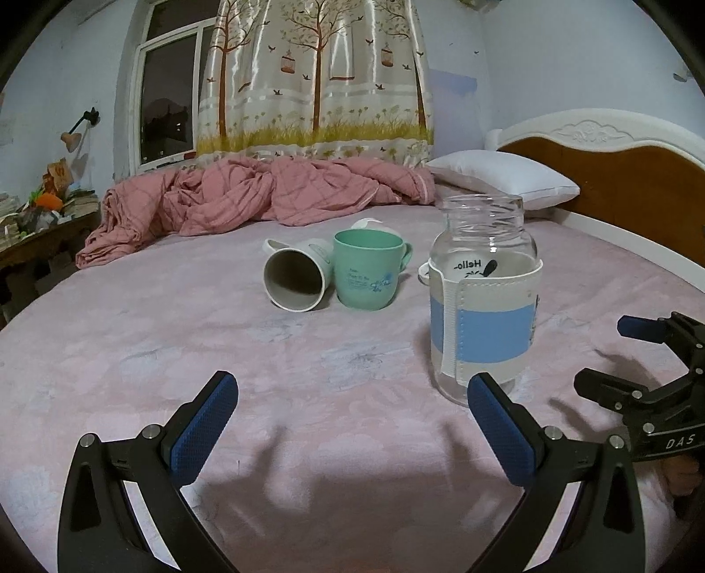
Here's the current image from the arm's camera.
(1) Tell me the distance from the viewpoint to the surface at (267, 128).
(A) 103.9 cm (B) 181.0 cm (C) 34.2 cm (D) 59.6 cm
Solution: A
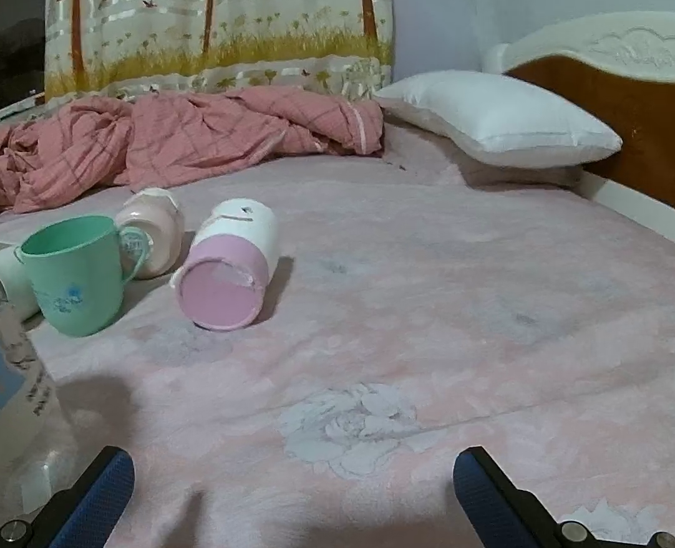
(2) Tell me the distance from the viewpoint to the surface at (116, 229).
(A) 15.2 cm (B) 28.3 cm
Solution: B
